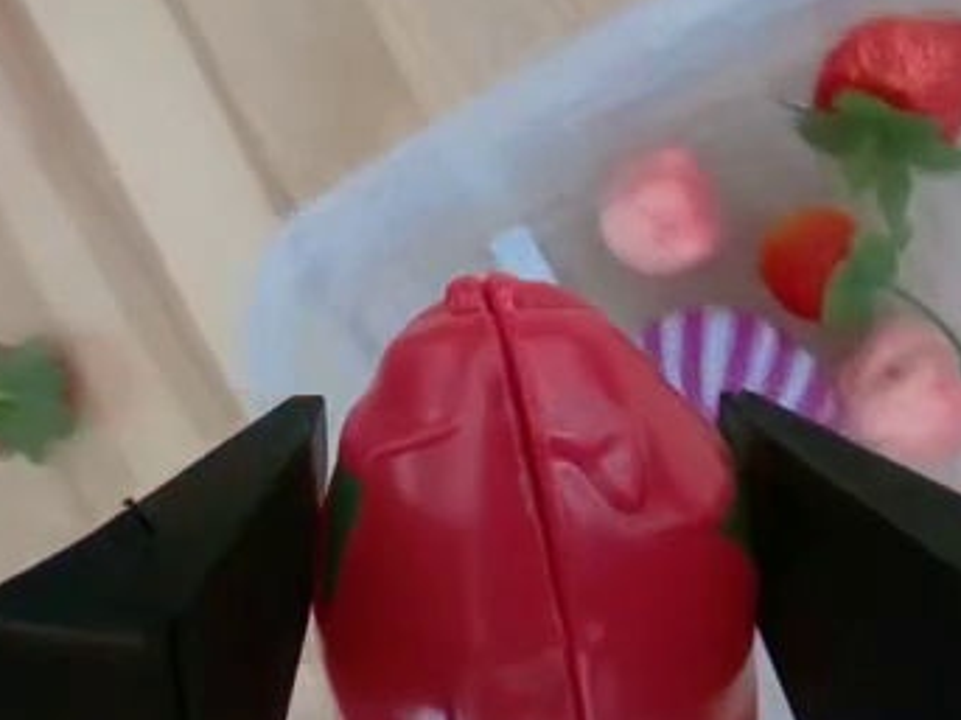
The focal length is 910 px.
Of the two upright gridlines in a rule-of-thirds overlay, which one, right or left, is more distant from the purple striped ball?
left
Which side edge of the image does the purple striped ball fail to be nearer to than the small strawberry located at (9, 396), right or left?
left
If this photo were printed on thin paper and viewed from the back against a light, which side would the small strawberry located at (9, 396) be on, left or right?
right
